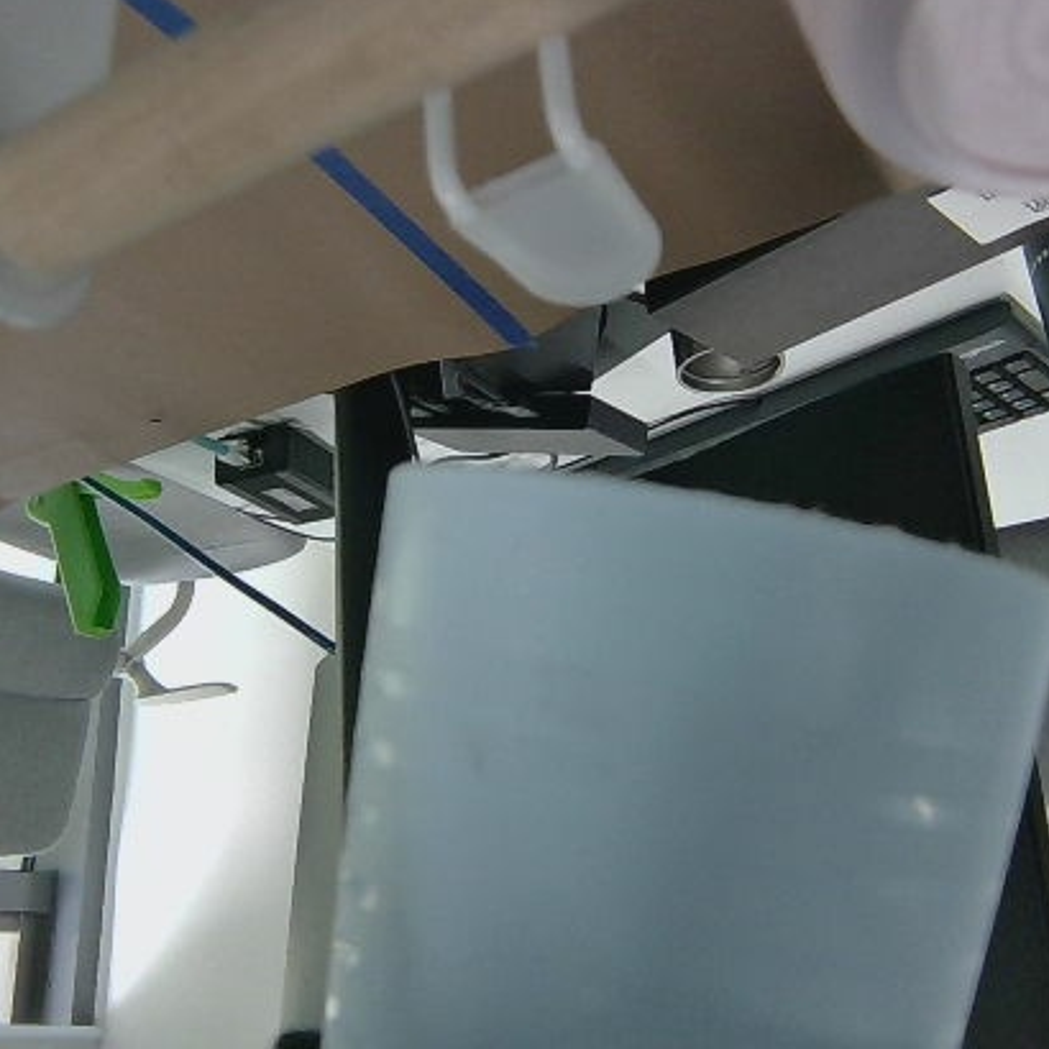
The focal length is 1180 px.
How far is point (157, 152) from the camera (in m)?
0.102
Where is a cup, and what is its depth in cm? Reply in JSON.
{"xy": [694, 768], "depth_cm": 10.3}
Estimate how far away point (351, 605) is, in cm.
56.1
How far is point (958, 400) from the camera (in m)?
0.437
